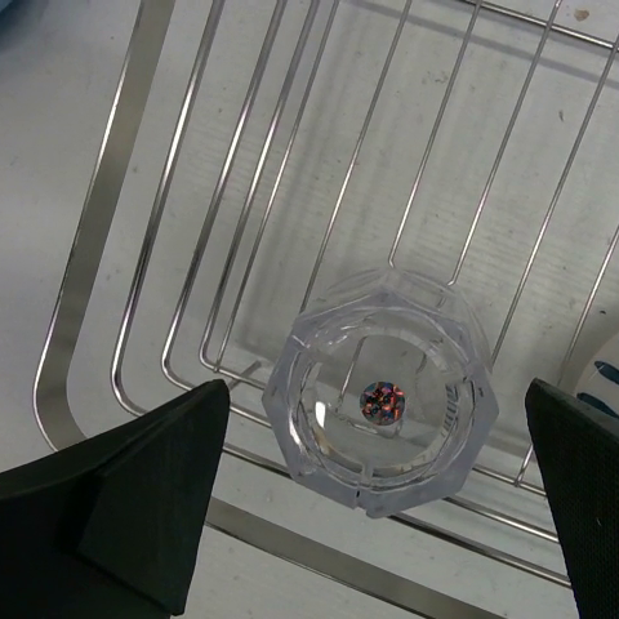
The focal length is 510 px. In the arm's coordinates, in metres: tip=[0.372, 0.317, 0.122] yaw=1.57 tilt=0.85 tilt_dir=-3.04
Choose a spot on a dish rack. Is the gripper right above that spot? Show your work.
Dish rack: pixel (557, 157)
Where the gripper would land: (398, 345)
Gap right in the image ≈ 0.076 m
Gap up in the image ≈ 0.092 m
Image right, in the arm's axes = (cos(yaw), sin(yaw)) = (cos(1.57), sin(1.57)) = (0.001, 1.000)
Image up, in the arm's axes = (-sin(yaw), cos(yaw)) = (-1.000, 0.001)
Move = gap right * image right + gap up * image up = 0.076 * (0.001, 1.000) + 0.092 * (-1.000, 0.001) = (-0.092, 0.076) m
New position = tip + move = (0.372, 0.317) + (-0.092, 0.076) = (0.280, 0.393) m
Length of the move = sqrt((-0.092)^2 + 0.076^2) = 0.119 m
Lined up (within 0.02 m)? 0.119 >= 0.02, so no
